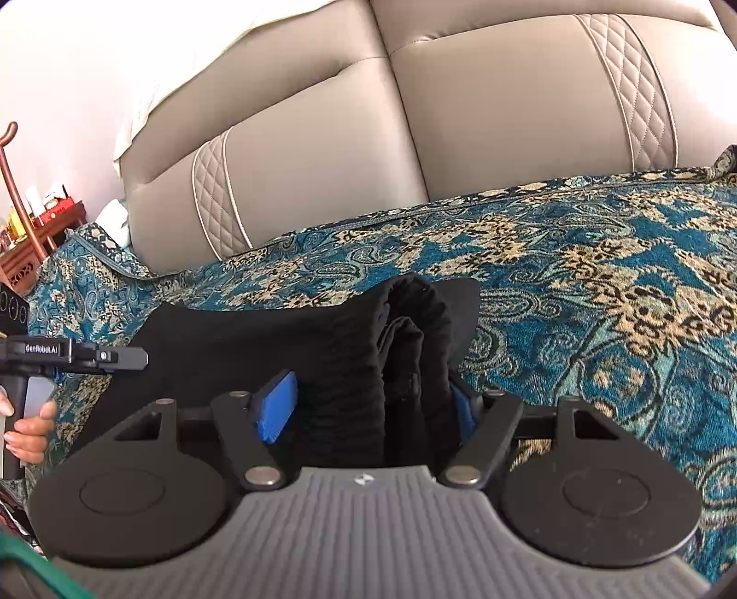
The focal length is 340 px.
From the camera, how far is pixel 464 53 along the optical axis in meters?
0.368

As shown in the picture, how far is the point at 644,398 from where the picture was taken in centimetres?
10.6

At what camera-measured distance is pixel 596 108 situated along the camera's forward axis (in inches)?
12.30

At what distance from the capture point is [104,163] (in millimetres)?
953

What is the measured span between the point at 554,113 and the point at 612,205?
0.579 feet

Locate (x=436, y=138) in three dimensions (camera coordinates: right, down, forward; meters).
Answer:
(0.097, -0.210, 0.422)

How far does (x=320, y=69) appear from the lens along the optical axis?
0.458 metres

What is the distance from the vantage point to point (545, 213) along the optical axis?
0.280 meters

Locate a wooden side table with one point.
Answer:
(63,221)

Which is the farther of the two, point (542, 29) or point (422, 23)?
point (422, 23)

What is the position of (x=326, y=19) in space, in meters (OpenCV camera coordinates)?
(-0.062, -0.445, 0.419)

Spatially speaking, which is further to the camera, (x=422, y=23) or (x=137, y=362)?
(x=422, y=23)

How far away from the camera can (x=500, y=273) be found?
22.2cm

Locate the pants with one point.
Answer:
(406, 350)

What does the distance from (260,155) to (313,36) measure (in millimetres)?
223

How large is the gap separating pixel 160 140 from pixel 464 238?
0.662m

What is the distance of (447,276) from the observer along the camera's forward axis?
0.803ft

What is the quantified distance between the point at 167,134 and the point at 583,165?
74.3 cm

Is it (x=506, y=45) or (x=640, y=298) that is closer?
(x=640, y=298)

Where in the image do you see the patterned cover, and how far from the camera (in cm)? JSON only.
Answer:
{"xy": [622, 286], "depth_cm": 16.1}
